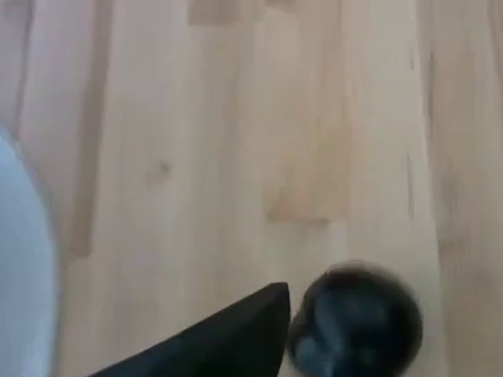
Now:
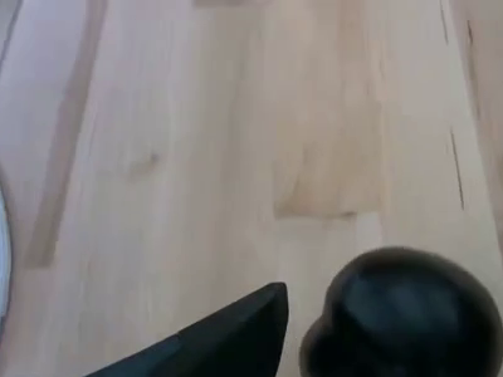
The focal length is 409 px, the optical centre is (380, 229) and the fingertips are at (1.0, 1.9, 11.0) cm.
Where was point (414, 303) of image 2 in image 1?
[359, 312]
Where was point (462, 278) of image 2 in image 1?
[395, 293]
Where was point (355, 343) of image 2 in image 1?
[319, 338]
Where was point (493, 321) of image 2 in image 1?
[415, 321]
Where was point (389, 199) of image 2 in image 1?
[354, 210]
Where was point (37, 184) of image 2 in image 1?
[69, 186]
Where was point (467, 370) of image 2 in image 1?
[391, 356]
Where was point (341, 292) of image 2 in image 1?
[312, 301]
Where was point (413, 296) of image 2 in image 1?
[359, 307]
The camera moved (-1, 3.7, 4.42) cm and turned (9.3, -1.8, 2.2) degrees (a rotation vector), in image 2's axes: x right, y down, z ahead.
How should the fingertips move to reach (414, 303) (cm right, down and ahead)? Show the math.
Same point in image 1: (359, 312)
Lens distortion: small
Without the rotation = (359, 312) rotated by (-9.3, 1.8, -2.2) degrees = (376, 385)
Disparity in y = 385 − 303 = 82 px
Pixels from centre = 385 − 229 = 156 px
Depth = (focal length × move down − pixels from centre × move ahead) / disparity = (409 × 3.7 − 156 × 4.42) / 82 = (1513.3 − 689.52) / 82 = 823.78 / 82 = 10.0 cm
Right of the camera = (x − centre x) × depth / focal length = (414 − 380) × 10.0 / 409 = 0.8 cm
Down from the camera = (y − centre y) × depth / focal length = (303 − 229) × 10.0 / 409 = 1.8 cm
From the fingertips = (right, down, depth) − fingertips = (0.8, 1.8, 10.0) − (1.0, 1.9, 11.0) = (-0.2, -0.1, -1.0) cm
Would the fingertips close on that exact spot? yes
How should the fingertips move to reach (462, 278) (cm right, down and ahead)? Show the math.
Same point in image 1: (395, 293)
Lens distortion: small
Without the rotation = (395, 293) rotated by (-9.3, 1.8, -2.2) degrees = (413, 363)
Disparity in y = 363 − 278 = 85 px
Pixels from centre = 363 − 229 = 134 px
Depth = (focal length × move down − pixels from centre × move ahead) / disparity = (409 × 3.7 − 134 × 4.42) / 85 = (1513.3 − 592.28) / 85 = 921.02 / 85 = 10.8 cm
Right of the camera = (x − centre x) × depth / focal length = (462 − 380) × 10.8 / 409 = 2.2 cm
Down from the camera = (y − centre y) × depth / focal length = (278 − 229) × 10.8 / 409 = 1.3 cm
From the fingertips = (right, down, depth) − fingertips = (2.2, 1.3, 10.8) − (1.0, 1.9, 11.0) = (1.2, -0.6, -0.2) cm
Would the fingertips close on that exact spot? yes
